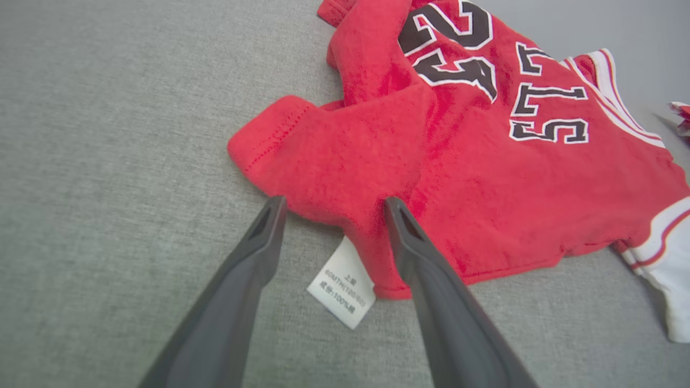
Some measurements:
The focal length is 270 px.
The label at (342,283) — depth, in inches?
around 4.6 in

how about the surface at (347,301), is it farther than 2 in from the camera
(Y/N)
Y

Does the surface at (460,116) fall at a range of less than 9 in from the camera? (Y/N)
Y

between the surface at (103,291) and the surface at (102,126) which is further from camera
the surface at (102,126)

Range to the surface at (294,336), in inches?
around 4.1 in

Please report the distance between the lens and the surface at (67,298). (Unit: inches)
around 3.6 in

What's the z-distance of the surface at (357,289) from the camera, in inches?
around 4.7 in

